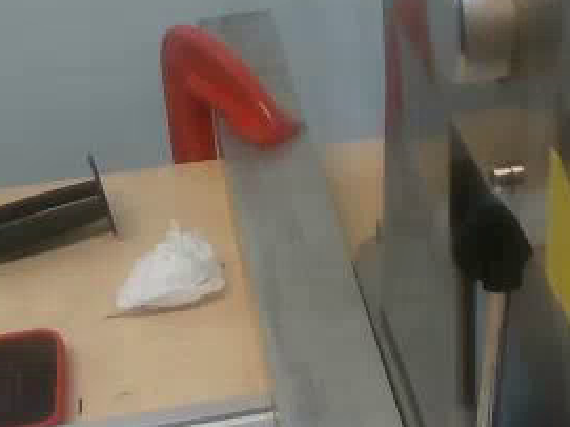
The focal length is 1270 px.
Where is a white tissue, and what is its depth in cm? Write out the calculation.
Pixel: (177, 274)
Edge pixels: (151, 308), (207, 243)
Size in pixels = √((207 − 151)² + (308 − 243)²) = 86 px
Physical size ≈ 4.7 cm
Depth = focal length × physical size ÷ size in pixels = 1270 × 4.7 ÷ 86 = 69.4 cm
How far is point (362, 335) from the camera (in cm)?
57.7
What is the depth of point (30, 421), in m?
0.595
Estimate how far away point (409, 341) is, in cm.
54.0
